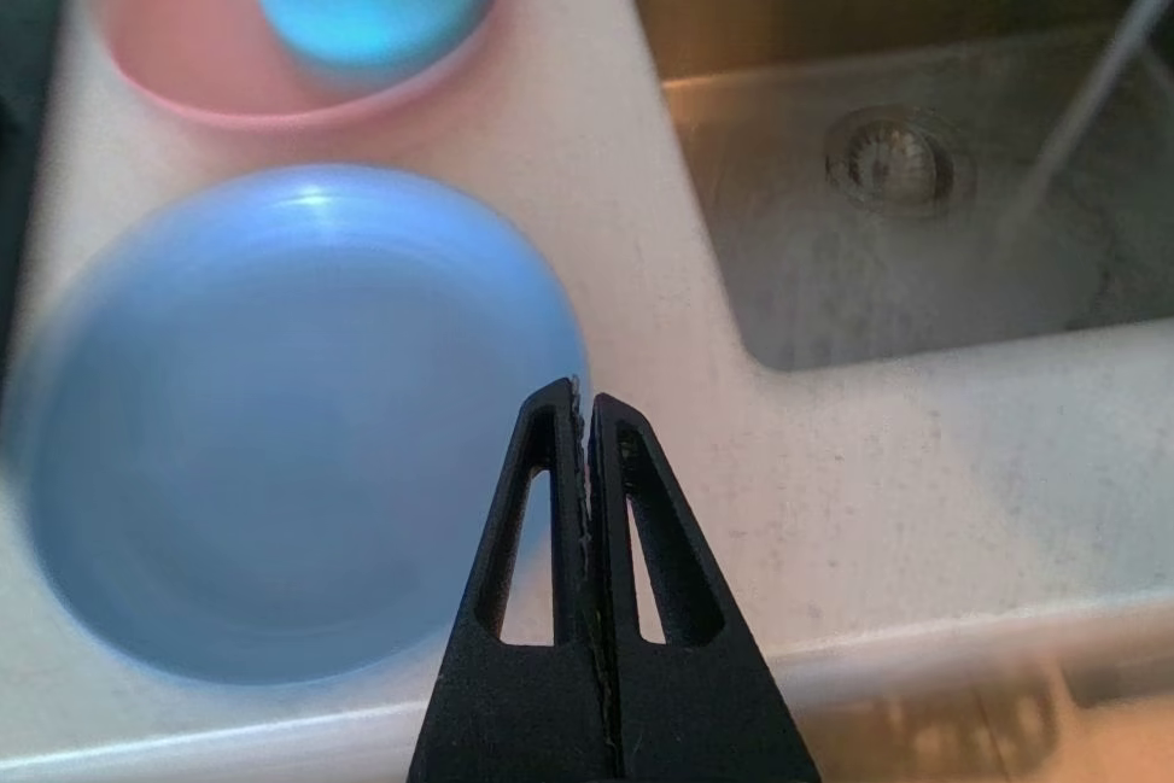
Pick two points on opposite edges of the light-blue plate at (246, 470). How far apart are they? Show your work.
True span ≈ 20.3 cm
Edge pixels: (143, 660), (409, 174)
Span in the image = √((409 − 143)² + (660 − 174)²) = 554 px
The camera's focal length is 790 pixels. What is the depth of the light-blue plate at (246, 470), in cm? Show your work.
Distance from the camera = focal length × true span ÷ span in the image = 790 × 20.3 ÷ 554 = 28.9 cm
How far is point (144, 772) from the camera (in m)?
0.265
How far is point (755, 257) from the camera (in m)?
0.606
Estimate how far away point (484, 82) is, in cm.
37.7
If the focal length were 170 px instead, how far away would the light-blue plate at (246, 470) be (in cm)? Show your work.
Distance from the camera = focal length × true span ÷ span in the image = 170 × 20.3 ÷ 554 = 6.2 cm
